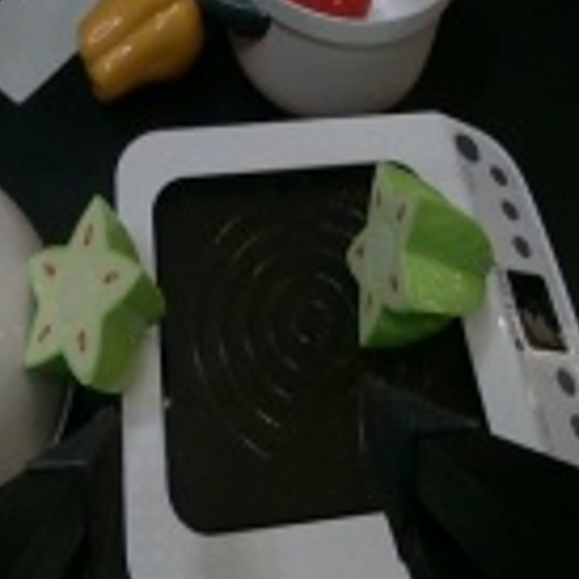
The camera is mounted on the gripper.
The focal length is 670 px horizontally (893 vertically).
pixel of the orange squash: [145, 23]
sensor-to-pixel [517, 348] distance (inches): 10
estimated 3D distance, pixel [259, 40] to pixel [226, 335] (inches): 5
